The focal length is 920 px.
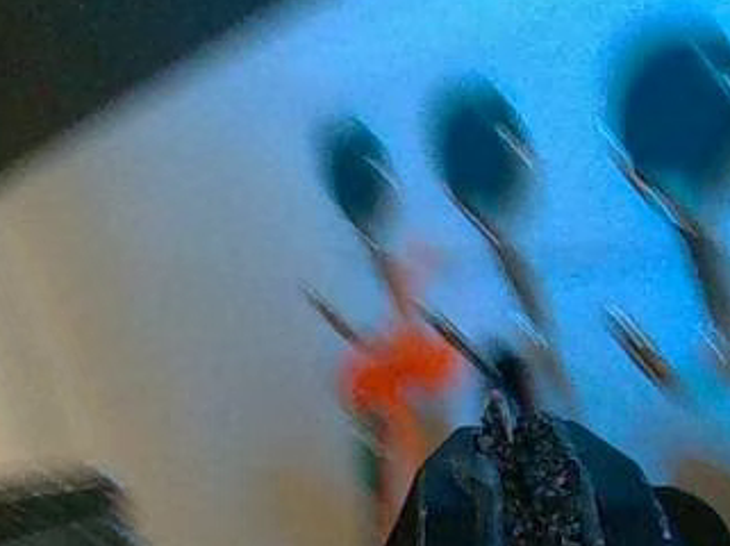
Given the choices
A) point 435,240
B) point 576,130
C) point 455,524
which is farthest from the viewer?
point 435,240

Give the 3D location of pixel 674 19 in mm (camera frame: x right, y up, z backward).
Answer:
(39, 32, -117)

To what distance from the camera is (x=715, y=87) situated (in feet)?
0.372

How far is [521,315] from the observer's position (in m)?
0.153

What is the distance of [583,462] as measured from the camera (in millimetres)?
93

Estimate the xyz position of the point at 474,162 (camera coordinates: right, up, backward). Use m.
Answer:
(0.019, 0.019, -0.160)

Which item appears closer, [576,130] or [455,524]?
[455,524]

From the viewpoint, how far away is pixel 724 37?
0.365ft

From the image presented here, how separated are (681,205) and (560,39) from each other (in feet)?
0.110

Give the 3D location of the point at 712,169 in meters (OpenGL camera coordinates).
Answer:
(0.044, 0.013, -0.114)

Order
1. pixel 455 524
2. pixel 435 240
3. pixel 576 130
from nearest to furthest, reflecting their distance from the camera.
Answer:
pixel 455 524 → pixel 576 130 → pixel 435 240

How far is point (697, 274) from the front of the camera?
11.8 centimetres

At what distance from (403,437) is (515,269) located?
0.059 m

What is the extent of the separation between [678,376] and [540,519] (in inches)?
1.87

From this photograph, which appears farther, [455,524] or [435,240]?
[435,240]

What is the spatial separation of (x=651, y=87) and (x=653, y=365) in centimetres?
3.8

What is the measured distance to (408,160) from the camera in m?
0.180

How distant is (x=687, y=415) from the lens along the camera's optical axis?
12.2 centimetres

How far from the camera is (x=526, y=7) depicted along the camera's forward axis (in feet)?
0.472

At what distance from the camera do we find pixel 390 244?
190 millimetres

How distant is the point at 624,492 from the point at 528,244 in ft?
0.219
